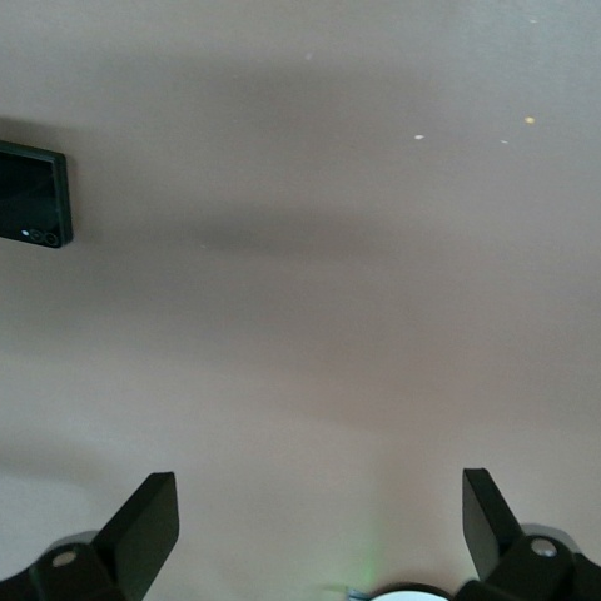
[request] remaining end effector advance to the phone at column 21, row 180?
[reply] 256mm
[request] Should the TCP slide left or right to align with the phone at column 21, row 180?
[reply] left
